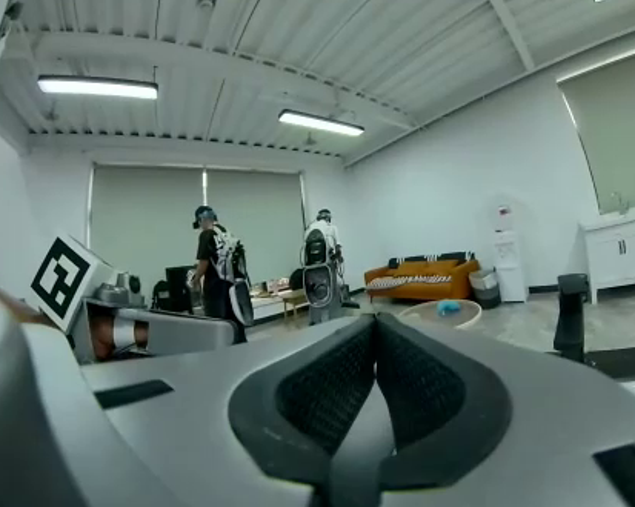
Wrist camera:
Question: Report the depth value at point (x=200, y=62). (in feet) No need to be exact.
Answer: 5 feet

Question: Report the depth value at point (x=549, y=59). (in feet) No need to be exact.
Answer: 4 feet

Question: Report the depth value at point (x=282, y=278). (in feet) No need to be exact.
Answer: 14 feet

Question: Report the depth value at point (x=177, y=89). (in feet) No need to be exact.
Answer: 7 feet

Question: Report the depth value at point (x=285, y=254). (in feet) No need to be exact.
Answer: 14 feet

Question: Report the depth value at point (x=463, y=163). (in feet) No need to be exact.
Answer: 9 feet

